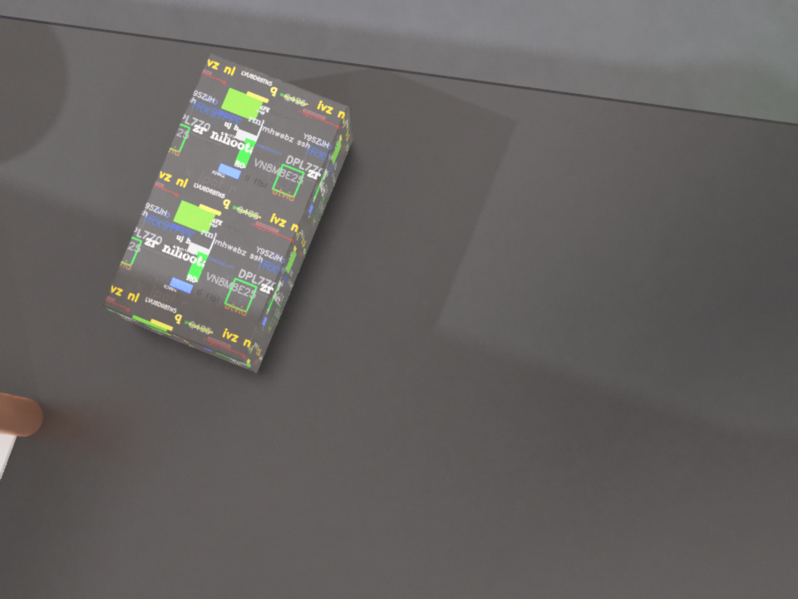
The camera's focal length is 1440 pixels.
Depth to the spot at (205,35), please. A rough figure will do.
Around 1.38 m.
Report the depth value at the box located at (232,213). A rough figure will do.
Its depth is about 0.66 m.
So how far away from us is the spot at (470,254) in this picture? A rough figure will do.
Close to 0.73 m.
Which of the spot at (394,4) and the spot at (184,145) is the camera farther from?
The farther one is the spot at (394,4).
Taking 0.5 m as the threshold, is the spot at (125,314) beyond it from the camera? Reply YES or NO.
YES.
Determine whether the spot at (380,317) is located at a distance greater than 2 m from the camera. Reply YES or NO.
NO.
